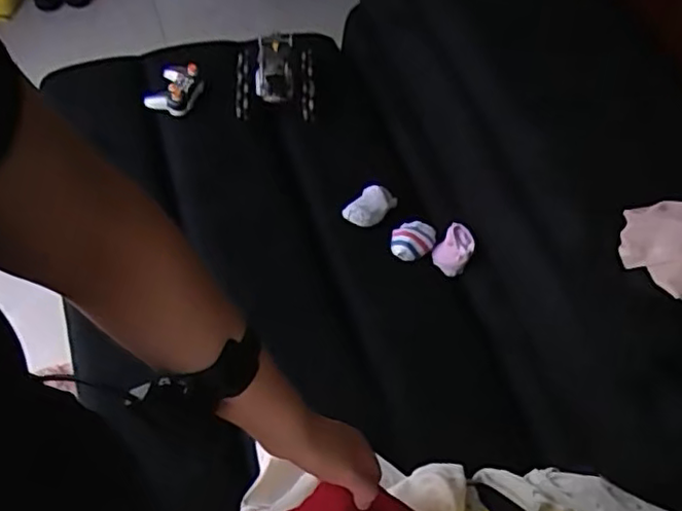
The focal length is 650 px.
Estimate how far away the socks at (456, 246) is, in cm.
116.7
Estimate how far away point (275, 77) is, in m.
1.258
